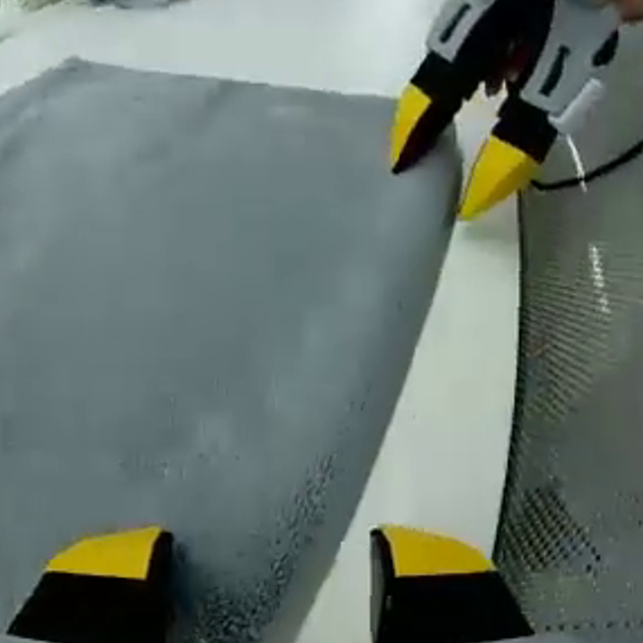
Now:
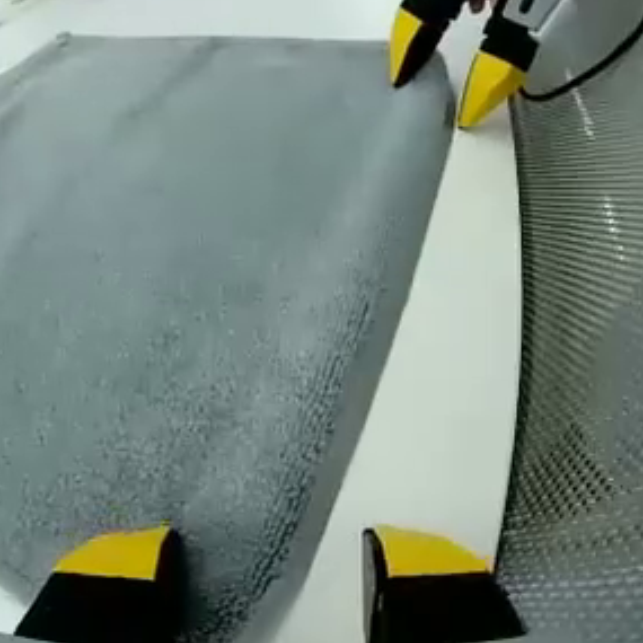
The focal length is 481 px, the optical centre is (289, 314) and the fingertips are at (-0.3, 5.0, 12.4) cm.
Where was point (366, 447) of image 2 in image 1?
[363, 511]
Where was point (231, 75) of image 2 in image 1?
[241, 122]
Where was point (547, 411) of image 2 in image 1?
[531, 477]
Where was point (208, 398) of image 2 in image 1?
[206, 461]
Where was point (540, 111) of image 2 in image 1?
[551, 199]
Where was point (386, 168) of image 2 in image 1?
[392, 242]
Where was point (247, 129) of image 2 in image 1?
[254, 185]
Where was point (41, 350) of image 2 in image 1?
[37, 399]
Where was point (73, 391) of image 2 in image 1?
[69, 447]
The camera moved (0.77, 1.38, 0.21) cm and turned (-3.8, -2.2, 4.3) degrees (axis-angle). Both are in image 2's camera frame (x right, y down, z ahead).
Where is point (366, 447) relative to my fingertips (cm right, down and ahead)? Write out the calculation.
Match in image 1: (363, 511)
Lens distortion: too large to triangulate
Depth by eye ≈ 13.9 cm
Right of the camera ≈ 2.3 cm
Down from the camera ≈ 4.0 cm
From the fingertips = (right, down, depth) - fingertips = (2.3, 4.0, 13.9) - (-0.3, 5.0, 12.4) = (2.6, -1.0, 1.5) cm
Between the fingers? maybe
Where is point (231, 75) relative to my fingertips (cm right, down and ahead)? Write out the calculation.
Match in image 1: (241, 122)
Lens distortion: too large to triangulate
Depth by eye ≈ 28.6 cm
Right of the camera ≈ -3.8 cm
Down from the camera ≈ -15.7 cm
From the fingertips = (right, down, depth) - fingertips = (-3.8, -15.7, 28.6) - (-0.3, 5.0, 12.4) = (-3.5, -20.7, 16.2) cm
Between the fingers? no
